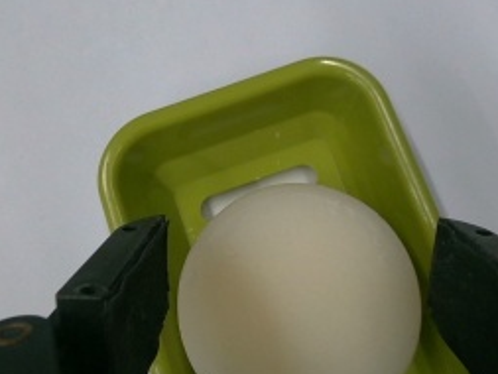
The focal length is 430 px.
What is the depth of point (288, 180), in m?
0.153
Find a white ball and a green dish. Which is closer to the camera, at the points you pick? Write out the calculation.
White ball: at (298, 319), depth ≈ 10.4 cm
Green dish: at (136, 162), depth ≈ 13.4 cm
Comparison: 10.4 < 13.4
Closer: white ball
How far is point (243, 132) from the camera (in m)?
0.145
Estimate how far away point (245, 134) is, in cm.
14.6
